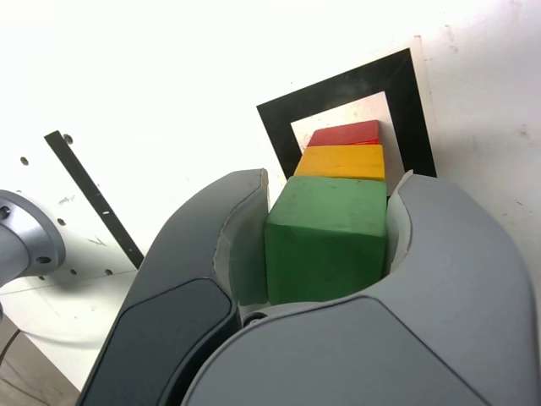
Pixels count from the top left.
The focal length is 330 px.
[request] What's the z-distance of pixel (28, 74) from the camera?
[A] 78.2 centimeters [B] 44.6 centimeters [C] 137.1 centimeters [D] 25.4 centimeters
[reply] [D]
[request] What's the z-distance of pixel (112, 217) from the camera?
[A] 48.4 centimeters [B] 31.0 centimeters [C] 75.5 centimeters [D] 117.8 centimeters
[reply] [B]
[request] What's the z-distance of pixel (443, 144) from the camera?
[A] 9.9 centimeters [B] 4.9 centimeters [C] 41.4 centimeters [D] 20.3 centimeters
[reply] [D]
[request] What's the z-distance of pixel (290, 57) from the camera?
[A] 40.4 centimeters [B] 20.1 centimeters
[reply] [B]
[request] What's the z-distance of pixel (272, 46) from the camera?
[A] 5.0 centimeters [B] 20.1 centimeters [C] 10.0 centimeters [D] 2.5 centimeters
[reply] [B]
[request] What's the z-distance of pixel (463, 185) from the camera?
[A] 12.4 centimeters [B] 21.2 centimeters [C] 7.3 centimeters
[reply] [B]
